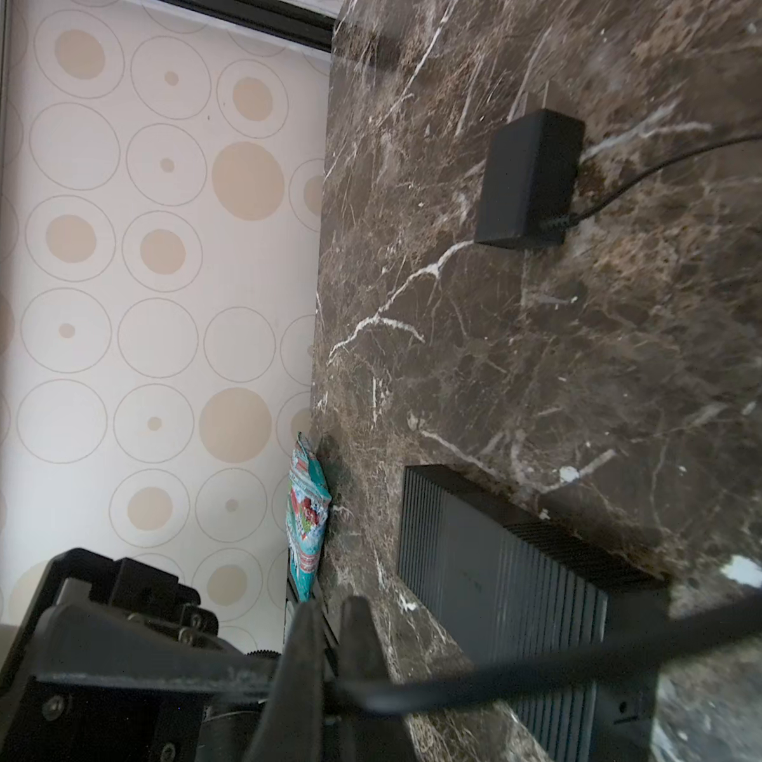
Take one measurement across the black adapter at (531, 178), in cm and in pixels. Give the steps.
Physical span ≈ 3.9 cm
Opposite edges: (485, 170), (573, 187)
Apparent span = sqrt((573 - 485)^2 + (187 - 170)^2) = 90 px
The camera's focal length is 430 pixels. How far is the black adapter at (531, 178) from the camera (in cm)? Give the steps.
Distance from the camera = focal length * physical span / apparent span = 430 * 3.9 / 90 = 18.6 cm
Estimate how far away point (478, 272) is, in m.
0.249
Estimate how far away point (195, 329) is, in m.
0.609
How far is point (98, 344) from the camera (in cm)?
57.3
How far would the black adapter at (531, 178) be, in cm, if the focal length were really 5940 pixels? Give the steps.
Distance from the camera = focal length * physical span / apparent span = 5940 * 3.9 / 90 = 257.4 cm
